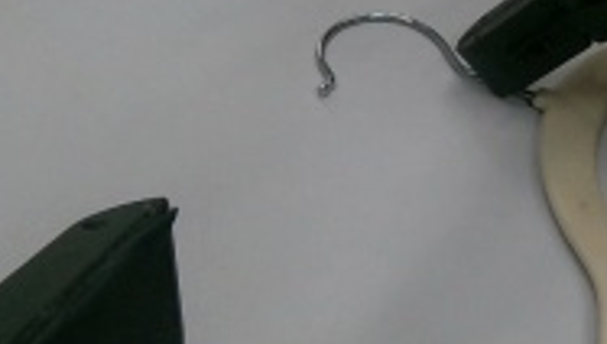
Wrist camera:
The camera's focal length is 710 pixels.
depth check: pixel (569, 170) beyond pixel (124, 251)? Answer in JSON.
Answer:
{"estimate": true}
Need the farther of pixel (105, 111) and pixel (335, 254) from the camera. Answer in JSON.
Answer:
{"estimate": "pixel (105, 111)"}
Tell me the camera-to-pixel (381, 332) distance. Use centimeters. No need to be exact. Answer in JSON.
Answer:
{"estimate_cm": 18}
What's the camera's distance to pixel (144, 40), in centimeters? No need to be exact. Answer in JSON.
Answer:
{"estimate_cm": 25}
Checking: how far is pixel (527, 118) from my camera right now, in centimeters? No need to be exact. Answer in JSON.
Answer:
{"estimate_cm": 23}
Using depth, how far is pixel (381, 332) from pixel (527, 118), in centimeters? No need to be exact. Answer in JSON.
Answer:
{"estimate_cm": 10}
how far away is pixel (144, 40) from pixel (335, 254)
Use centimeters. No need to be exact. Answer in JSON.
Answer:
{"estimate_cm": 11}
